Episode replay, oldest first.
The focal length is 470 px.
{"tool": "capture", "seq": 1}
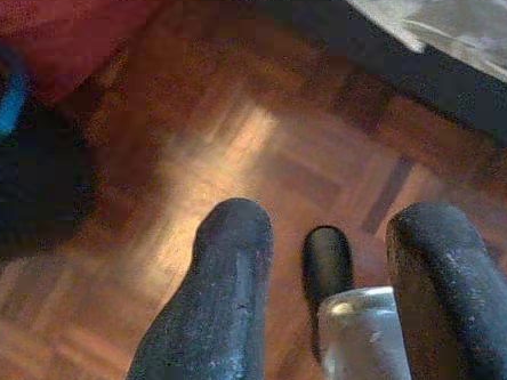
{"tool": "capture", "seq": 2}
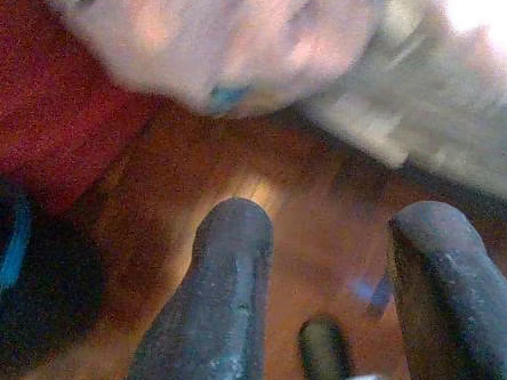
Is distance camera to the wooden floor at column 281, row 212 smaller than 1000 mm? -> Yes.
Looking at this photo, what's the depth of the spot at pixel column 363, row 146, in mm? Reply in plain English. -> About 424 mm.
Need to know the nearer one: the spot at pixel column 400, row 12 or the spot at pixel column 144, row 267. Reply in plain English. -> It looks like the spot at pixel column 400, row 12 is nearer.
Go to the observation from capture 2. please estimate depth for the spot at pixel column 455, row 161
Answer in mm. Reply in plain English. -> About 379 mm from the camera.
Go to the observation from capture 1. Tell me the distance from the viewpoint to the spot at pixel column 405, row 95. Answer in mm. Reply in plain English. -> Close to 642 mm.
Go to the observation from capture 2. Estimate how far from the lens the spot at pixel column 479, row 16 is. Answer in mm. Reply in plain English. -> Estimated at 231 mm.
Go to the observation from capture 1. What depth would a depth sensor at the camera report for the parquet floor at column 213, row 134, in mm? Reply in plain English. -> About 675 mm from the camera.
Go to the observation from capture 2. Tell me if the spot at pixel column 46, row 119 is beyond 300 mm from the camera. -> Yes.
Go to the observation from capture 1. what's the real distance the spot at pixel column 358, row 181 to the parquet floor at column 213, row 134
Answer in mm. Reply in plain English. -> I get 221 mm.
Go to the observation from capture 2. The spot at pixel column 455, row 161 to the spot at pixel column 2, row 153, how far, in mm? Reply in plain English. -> Looks like 450 mm.
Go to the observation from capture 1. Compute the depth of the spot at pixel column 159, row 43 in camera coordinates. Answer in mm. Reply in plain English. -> I'd estimate 686 mm.
